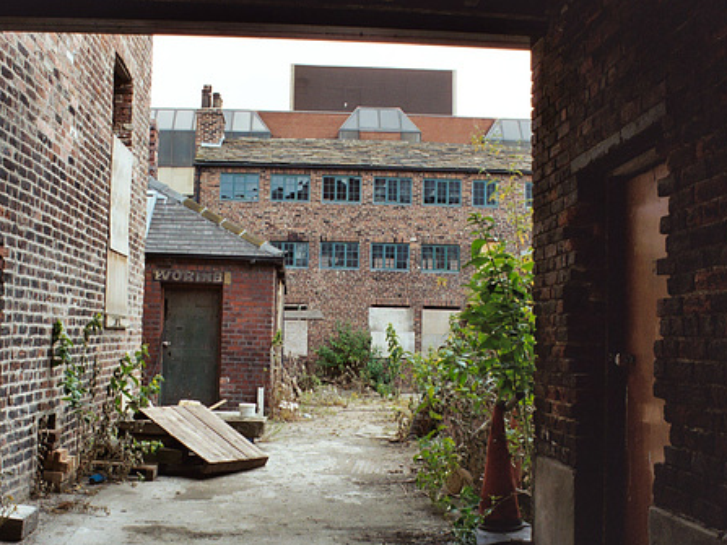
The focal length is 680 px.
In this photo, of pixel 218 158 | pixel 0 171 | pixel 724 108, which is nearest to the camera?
pixel 724 108

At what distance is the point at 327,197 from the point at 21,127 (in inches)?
774

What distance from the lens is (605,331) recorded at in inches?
155

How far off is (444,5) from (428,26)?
0.69 ft

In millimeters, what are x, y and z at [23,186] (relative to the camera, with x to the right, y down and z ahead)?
(-2630, -666, 5197)

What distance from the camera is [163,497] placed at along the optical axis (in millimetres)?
6134

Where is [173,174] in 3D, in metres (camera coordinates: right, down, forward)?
(-9.19, -4.70, 32.76)

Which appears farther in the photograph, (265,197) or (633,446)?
(265,197)

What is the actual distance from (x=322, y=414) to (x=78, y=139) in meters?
8.78

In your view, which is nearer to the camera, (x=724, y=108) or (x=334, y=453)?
(x=724, y=108)

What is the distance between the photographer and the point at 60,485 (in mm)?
5795

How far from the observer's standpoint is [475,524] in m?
4.61

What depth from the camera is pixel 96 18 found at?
13.8 feet

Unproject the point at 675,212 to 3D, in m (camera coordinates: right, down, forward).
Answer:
(1.30, -0.25, 2.93)

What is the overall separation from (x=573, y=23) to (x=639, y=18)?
2.74ft

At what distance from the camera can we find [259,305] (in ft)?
41.9

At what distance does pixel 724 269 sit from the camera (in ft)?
8.46

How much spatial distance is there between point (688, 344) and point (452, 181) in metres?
22.6

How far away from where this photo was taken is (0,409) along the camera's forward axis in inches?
190

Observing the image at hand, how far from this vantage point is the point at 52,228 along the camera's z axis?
5832mm

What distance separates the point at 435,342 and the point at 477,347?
18972 mm

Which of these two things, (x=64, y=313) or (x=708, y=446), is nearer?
(x=708, y=446)

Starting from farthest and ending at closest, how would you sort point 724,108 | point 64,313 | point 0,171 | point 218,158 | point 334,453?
point 218,158 → point 334,453 → point 64,313 → point 0,171 → point 724,108
